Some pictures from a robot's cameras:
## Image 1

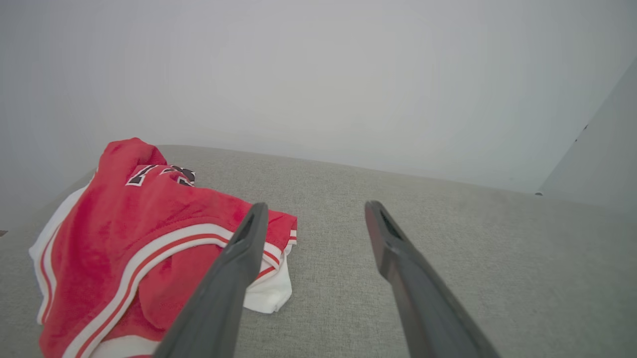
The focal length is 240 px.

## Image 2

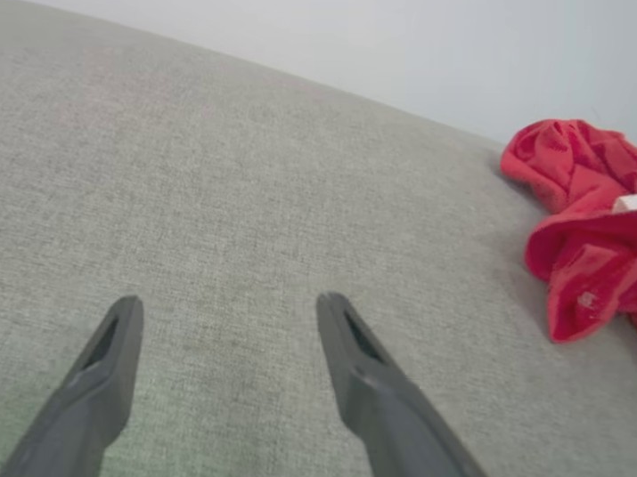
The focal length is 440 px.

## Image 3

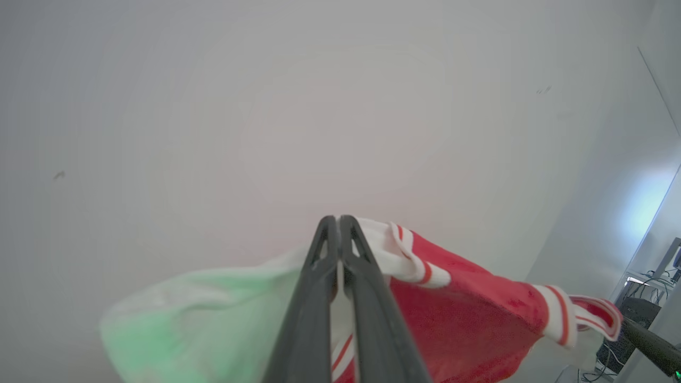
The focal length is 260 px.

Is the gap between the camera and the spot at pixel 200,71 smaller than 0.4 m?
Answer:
Yes
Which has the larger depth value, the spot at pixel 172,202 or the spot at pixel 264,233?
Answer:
The spot at pixel 264,233
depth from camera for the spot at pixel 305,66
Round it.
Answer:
0.27 m
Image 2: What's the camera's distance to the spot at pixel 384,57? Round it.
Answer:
0.52 m
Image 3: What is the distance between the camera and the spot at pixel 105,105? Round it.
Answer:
0.23 m
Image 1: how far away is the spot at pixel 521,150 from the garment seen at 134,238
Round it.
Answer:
0.78 m
